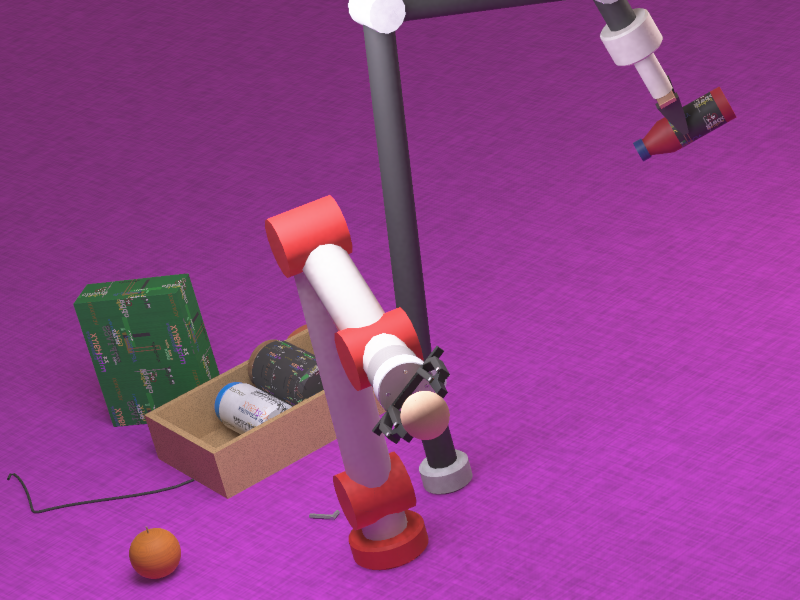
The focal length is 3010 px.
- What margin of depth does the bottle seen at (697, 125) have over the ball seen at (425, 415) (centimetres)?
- 64cm
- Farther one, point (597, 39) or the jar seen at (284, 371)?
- point (597, 39)
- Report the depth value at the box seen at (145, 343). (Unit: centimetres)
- 442cm
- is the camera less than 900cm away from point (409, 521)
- yes
